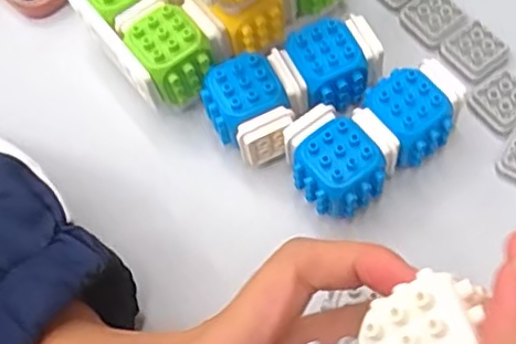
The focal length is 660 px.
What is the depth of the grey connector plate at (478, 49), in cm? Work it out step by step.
Opposite edges: (455, 33), (495, 72)
True size ≈ 2.8 cm
Size in the image = √((495 - 455)² + (72 - 33)²) = 56 px
Depth = focal length · true size / size in the image = 660 · 2.8 / 56 = 33.0 cm
